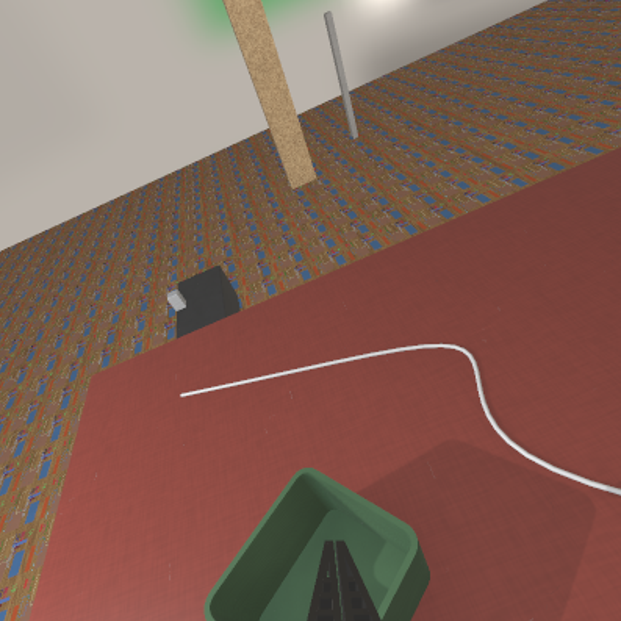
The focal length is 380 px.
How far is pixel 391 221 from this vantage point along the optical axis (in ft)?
7.03

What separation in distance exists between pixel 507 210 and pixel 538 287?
138 mm

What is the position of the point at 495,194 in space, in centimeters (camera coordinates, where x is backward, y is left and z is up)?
(-200.9, -93.4, 56.9)

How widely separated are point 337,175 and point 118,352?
73.10 inches

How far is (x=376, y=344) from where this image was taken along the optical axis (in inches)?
14.26

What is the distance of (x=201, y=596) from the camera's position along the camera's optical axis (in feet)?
0.78

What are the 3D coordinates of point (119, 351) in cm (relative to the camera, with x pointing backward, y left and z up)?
(-207.3, 104.3, -23.3)

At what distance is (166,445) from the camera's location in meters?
0.35

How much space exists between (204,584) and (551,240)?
437 millimetres

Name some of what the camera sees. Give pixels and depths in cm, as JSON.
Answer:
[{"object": "bin", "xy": [287, 573], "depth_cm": 22.9}]

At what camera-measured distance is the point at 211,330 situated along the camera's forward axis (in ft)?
1.53

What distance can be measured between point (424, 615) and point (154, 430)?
290mm

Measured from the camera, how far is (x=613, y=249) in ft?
1.17

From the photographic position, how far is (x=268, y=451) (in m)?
0.31

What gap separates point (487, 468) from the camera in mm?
244
